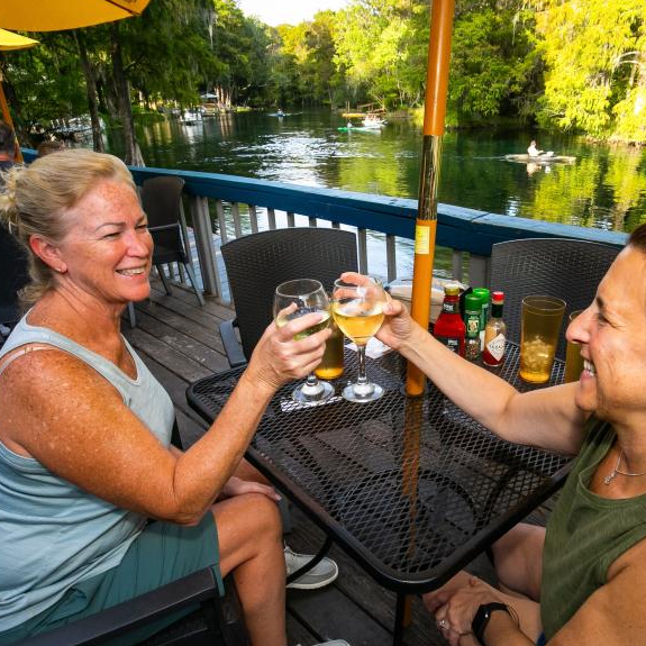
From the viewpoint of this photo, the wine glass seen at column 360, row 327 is 0.933 metres away.
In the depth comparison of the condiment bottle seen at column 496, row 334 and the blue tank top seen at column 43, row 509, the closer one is the blue tank top.
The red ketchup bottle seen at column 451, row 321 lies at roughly 1.189 metres from the camera.
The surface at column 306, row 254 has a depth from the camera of 1.654 metres.
